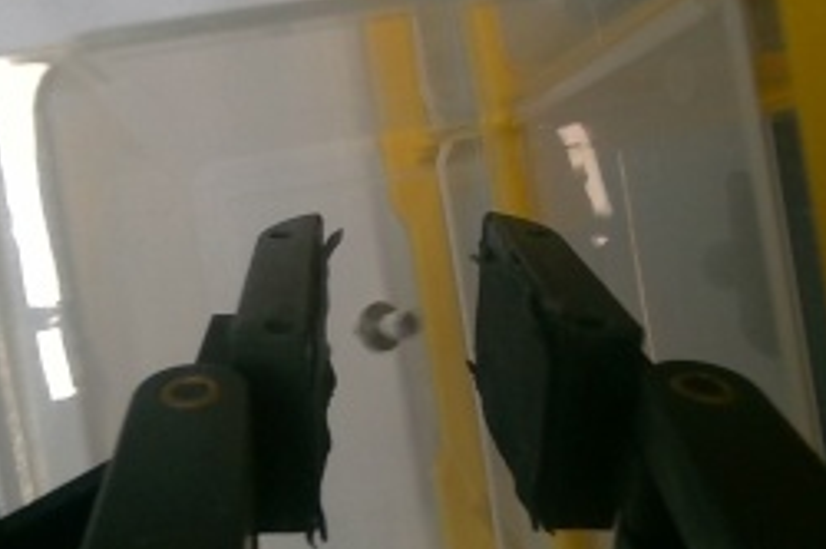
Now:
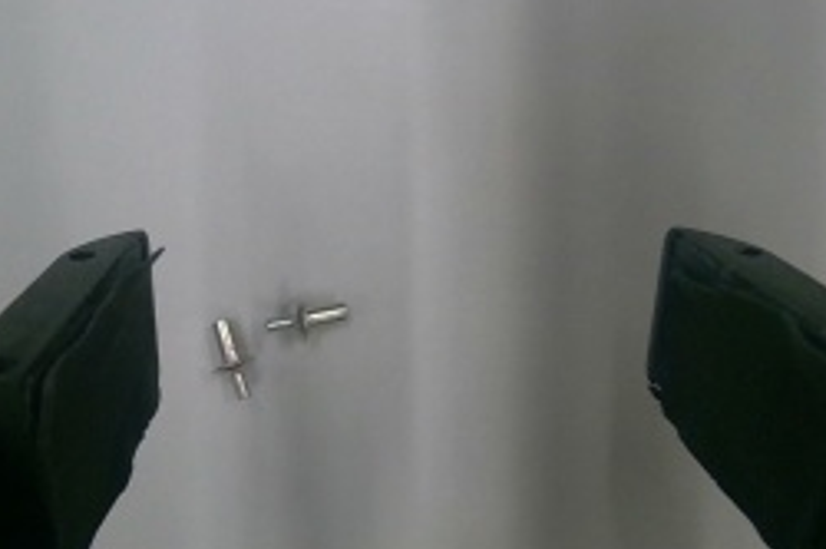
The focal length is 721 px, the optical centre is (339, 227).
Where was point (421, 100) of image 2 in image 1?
out of view
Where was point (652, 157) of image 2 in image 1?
[100, 341]
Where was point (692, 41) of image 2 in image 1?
[114, 266]
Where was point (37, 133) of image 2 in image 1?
out of view
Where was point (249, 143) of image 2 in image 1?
out of view
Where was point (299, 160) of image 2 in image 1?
out of view
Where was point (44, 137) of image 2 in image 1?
out of view
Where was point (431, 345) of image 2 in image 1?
out of view
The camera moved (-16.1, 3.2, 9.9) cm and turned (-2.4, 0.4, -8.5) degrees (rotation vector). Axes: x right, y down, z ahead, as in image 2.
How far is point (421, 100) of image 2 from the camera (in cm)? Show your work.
In image 1: out of view, so can't triangulate
Depth by eye ≈ 15.4 cm
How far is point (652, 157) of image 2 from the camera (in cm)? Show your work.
In image 1: (100, 341)
Lens distortion: small
With the camera's turn undone = (100, 341) rotated by (2.4, -0.4, 8.5) degrees = (84, 274)
Shift in x = 84 − 652 = -568 px
Pixels from centre = 84 − 339 = -255 px
Depth = (focal length × move right − pixels from centre × move ahead) ÷ shift = (721 × (-16.1) − (-255) × 9.9) ÷ (-568) = (-11608.1 − (-2524.5)) ÷ (-568) = -9083.6 ÷ (-568) = 16.0 cm
